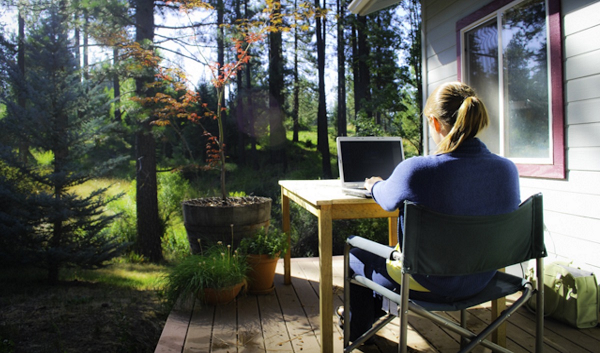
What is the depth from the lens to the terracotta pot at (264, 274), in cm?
299.8
